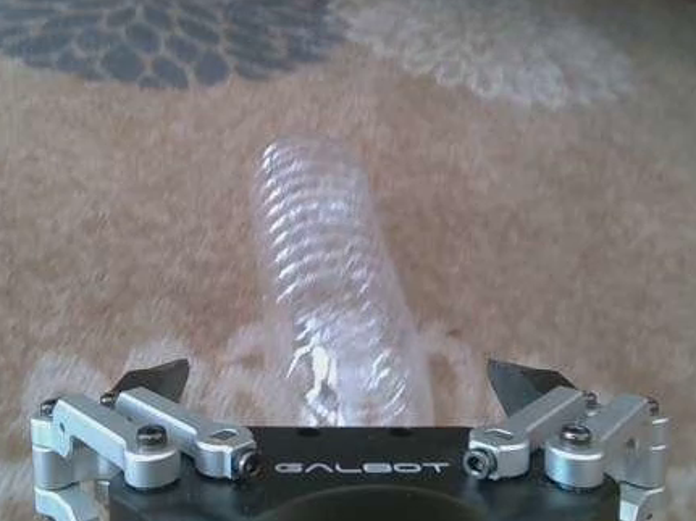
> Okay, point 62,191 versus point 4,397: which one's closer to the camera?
Point 4,397.
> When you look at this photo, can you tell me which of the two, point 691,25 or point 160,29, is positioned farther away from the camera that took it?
Point 691,25.
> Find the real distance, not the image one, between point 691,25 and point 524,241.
61.5 cm.
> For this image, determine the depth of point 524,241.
39.9 cm.
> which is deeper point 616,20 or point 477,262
Point 616,20.
